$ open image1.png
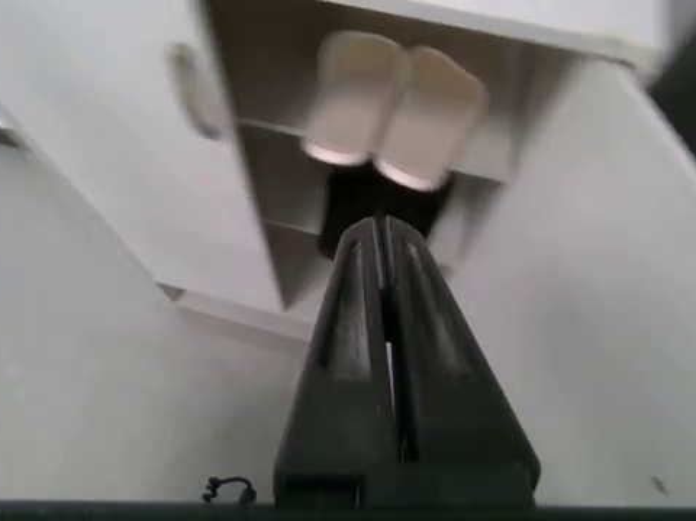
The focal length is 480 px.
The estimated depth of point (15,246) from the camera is 111.3 cm.
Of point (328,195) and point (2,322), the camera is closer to point (328,195).
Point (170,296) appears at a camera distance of 104.8 cm.
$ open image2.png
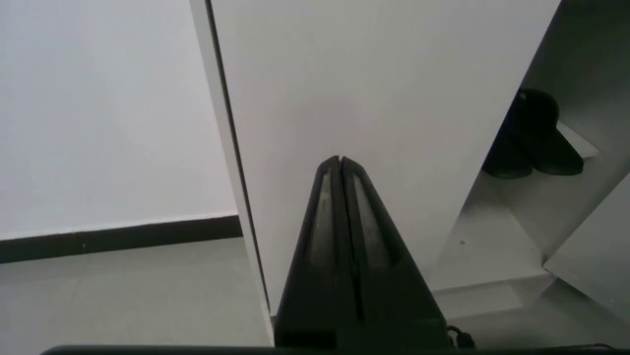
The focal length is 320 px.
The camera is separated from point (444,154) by 28.9 cm.
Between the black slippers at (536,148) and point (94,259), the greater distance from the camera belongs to point (94,259).
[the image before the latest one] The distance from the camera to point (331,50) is 53.0 cm.
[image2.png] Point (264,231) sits 30.0 cm from the camera.
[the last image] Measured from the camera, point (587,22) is 44.4 cm away.
